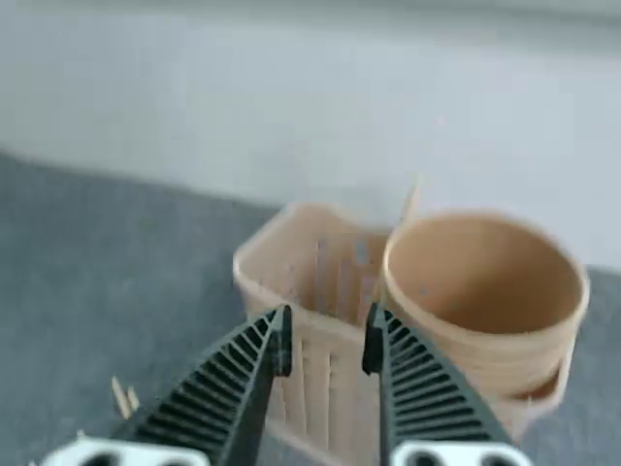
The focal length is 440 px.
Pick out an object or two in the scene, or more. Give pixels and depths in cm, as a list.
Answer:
- cups (485, 281): 21.2 cm
- basket (310, 281): 28.0 cm
- pale wall (291, 97): 41.4 cm

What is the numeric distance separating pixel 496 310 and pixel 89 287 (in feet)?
1.18

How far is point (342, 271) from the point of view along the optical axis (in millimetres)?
266

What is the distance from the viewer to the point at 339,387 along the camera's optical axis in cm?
21.1

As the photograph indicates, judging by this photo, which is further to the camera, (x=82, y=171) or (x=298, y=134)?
(x=82, y=171)

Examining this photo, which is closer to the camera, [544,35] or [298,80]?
[544,35]

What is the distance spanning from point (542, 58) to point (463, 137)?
0.278ft

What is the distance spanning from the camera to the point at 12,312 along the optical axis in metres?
0.38

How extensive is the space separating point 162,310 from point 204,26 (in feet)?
0.84

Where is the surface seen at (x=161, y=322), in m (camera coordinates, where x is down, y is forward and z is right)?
(0.077, 0.377, -0.138)

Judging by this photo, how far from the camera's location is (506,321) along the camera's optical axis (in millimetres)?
209

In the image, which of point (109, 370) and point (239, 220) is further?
point (239, 220)

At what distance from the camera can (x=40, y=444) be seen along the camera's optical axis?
0.966 feet

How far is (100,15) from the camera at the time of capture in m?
0.41

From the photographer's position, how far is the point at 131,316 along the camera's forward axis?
38.3 cm

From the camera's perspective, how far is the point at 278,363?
115mm

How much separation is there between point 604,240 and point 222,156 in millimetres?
391

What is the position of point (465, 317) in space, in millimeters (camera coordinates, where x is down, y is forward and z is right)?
(44, 227, 74)
